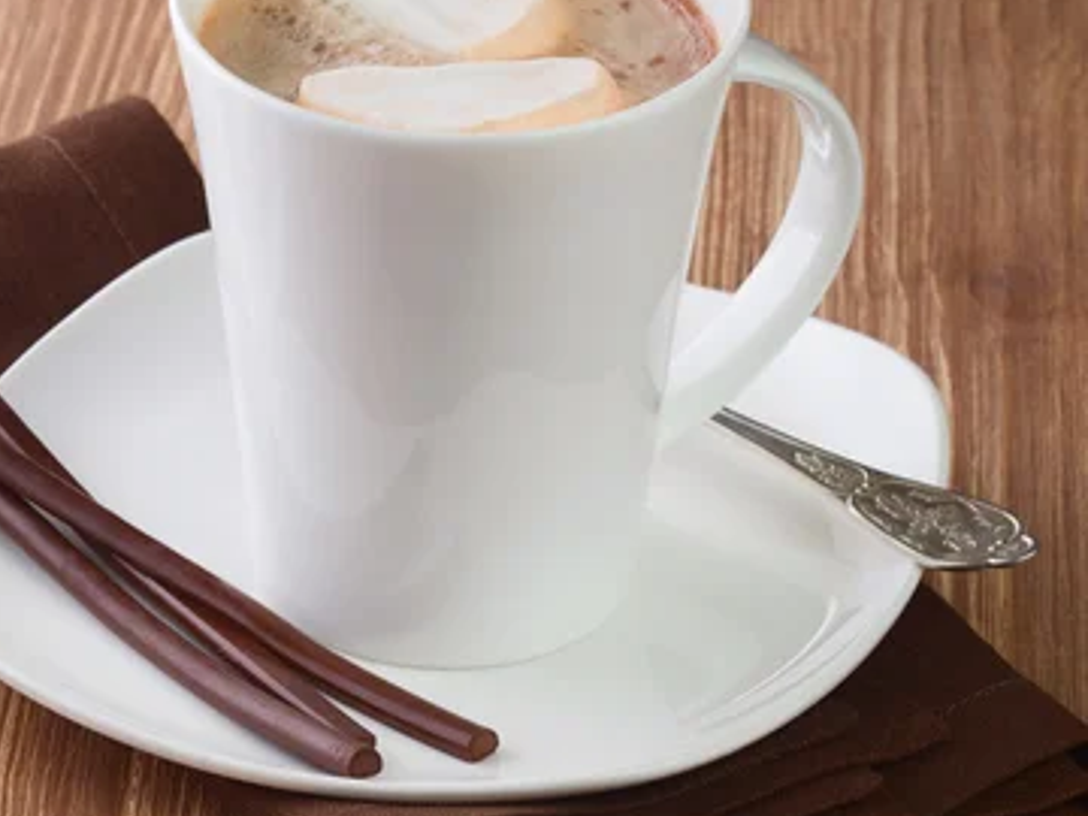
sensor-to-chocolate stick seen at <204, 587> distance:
61.4 centimeters
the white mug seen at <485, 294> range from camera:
57.4 centimeters
